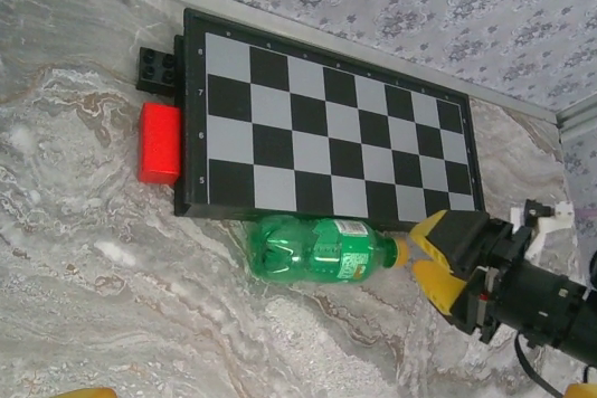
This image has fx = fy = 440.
Thinking about their actual sizes, which is smaller, the red block at (159, 168) or the green bottle at (328, 250)?

The red block

Which way in the image, up or down, should the robot move the black block at (155, 66) to put it at the checkerboard at (300, 131)?

Down

Suppose the fingers open to 2.3 inches. Is the black block at (155, 66) too wide to slip between them?

No

